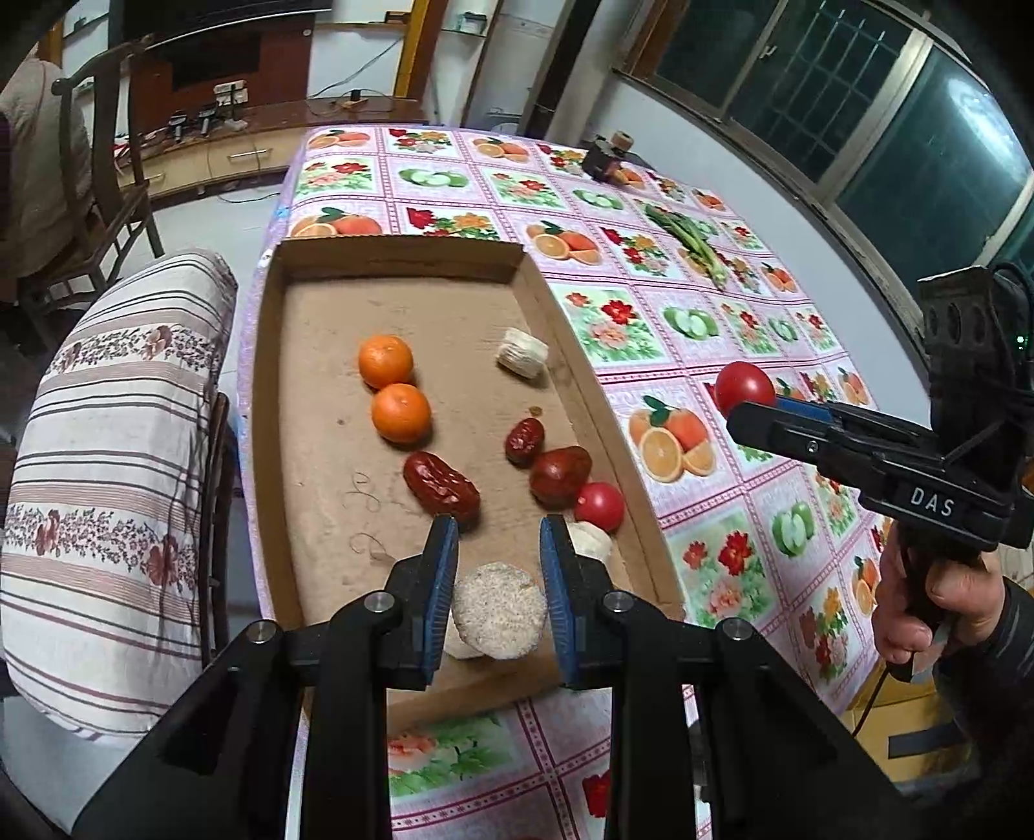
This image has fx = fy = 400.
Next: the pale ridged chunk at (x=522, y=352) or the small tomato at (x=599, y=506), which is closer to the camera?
small tomato
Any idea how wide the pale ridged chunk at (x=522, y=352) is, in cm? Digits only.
3.5
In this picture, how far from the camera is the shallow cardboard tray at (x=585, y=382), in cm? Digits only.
27.2
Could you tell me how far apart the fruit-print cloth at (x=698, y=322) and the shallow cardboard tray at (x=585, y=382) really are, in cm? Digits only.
23.5
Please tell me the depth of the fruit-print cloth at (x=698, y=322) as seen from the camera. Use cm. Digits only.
40.8
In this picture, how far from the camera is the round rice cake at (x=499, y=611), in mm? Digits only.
103
